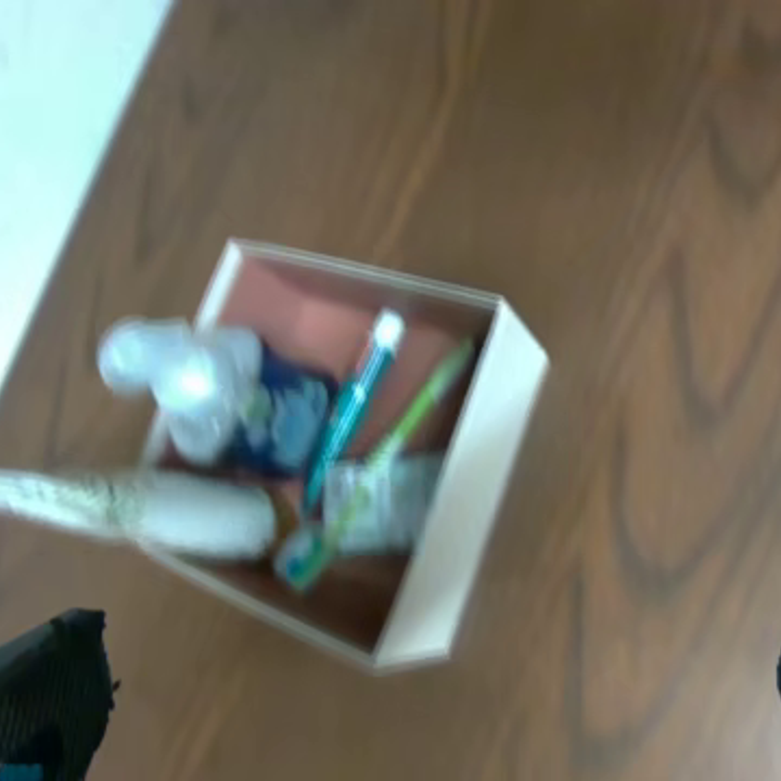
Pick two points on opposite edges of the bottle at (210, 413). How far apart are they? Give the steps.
True size ≈ 7.9 cm
Opposite edges: (202, 465), (224, 328)
Apparent size = √((224 - 202)² + (465 - 328)²) = 139 px
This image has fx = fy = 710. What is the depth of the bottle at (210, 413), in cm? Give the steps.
Distance = focal length × true size / apparent size = 710 × 7.9 / 139 = 40.4 cm
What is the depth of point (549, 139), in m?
0.478
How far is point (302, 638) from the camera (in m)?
0.454
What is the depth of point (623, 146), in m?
0.456
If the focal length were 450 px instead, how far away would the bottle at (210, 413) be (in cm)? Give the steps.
Distance = focal length × true size / apparent size = 450 × 7.9 / 139 = 25.6 cm
